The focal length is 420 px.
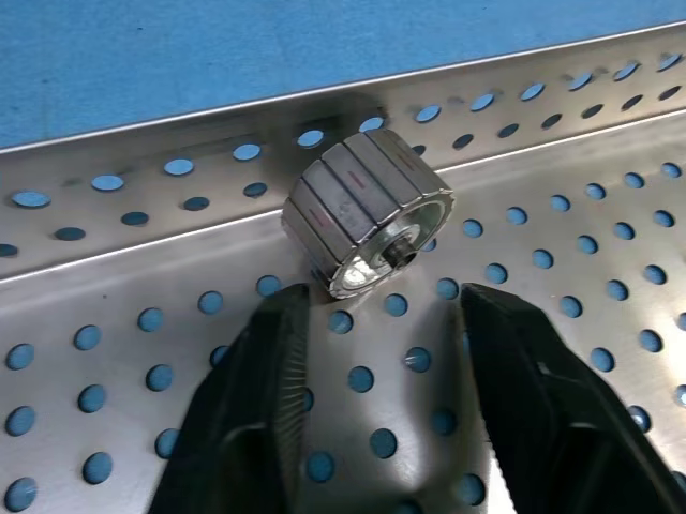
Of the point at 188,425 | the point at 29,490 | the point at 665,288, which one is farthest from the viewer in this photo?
the point at 665,288

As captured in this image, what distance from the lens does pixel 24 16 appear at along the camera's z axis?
137 millimetres

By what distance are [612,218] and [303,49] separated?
111mm

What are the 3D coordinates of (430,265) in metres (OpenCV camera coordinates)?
(0.025, 0.002, 0.113)

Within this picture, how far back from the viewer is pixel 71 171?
81 millimetres

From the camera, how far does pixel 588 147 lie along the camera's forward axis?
134 mm

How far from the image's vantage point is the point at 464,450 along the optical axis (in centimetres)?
9.4

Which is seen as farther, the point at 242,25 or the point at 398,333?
the point at 242,25

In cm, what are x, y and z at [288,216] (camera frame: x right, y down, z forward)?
(-1.1, -0.9, 9.6)

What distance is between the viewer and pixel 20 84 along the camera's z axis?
0.126 metres

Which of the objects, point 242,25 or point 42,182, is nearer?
point 42,182

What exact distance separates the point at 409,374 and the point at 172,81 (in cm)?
11.2

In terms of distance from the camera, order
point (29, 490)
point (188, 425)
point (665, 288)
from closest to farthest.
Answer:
point (188, 425) → point (29, 490) → point (665, 288)

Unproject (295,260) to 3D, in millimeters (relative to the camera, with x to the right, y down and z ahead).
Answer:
(-11, 1, 111)

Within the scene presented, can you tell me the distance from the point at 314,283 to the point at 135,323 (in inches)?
1.76

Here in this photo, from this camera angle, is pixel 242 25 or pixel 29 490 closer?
pixel 29 490

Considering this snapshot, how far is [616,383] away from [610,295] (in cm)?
2.4

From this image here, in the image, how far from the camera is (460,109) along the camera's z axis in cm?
10.5

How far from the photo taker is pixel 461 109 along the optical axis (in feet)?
0.345

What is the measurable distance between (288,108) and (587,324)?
0.092m

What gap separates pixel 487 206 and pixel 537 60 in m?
0.040

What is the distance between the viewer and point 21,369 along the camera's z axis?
94mm

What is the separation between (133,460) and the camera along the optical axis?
88mm
